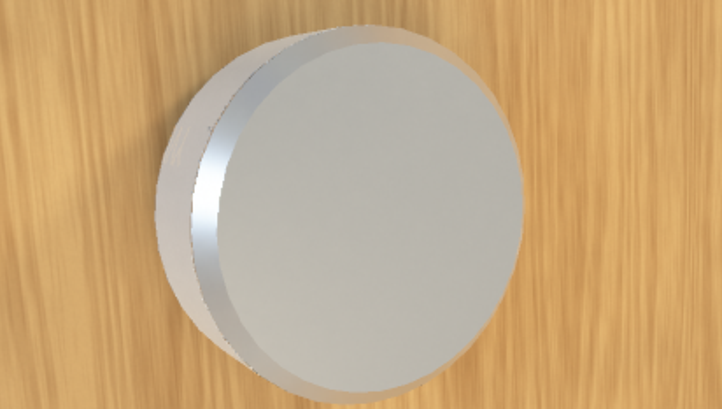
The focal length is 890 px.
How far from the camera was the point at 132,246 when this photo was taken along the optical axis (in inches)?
8.03

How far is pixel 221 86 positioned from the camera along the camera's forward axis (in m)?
0.192

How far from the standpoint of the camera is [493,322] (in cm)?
25.8

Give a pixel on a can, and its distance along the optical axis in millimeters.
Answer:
(342, 211), 191 millimeters

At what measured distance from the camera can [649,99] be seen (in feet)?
0.915

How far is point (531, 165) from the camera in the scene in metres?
0.259

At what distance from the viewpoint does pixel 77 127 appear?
0.641 feet

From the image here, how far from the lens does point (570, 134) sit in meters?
0.265

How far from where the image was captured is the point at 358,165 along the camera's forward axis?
0.628 feet
